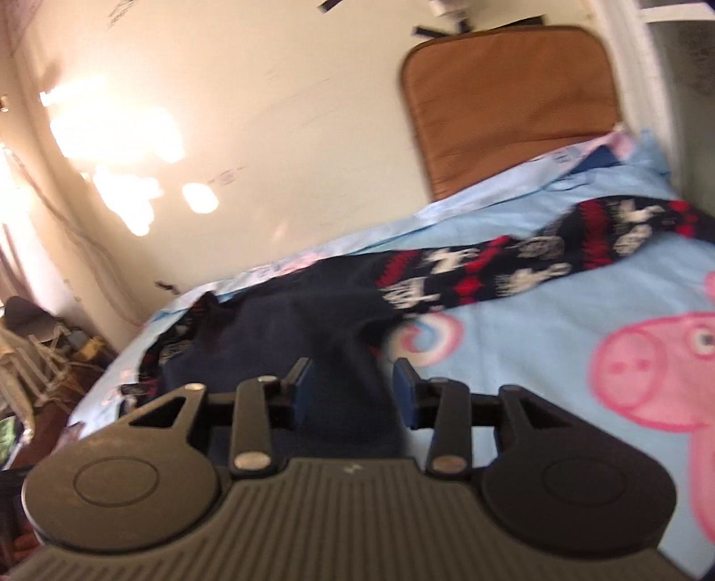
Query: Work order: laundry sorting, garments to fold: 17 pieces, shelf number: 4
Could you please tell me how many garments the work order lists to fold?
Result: 17 pieces
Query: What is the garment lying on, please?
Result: It is lying on a bed covered with a printed sheet.
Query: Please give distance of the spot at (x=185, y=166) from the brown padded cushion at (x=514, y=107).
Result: Just about 0.578 m.
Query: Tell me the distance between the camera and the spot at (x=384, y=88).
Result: 0.428 m.
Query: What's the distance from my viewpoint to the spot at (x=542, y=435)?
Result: Depth: 0.060 m.
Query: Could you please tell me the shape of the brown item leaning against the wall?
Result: It is roughly rectangular with rounded upper corners.
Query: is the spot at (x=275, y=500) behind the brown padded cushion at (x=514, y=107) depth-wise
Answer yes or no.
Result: No
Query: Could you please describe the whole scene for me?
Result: A dark garment with red and white patterned sleeves is spread out on a light blue sheet with pink cartoon designs. Behind it is a pale wall with bright patches of light on the left and a brown panel leaning against it. The gripper's dark jaws are at the bottom of the view.
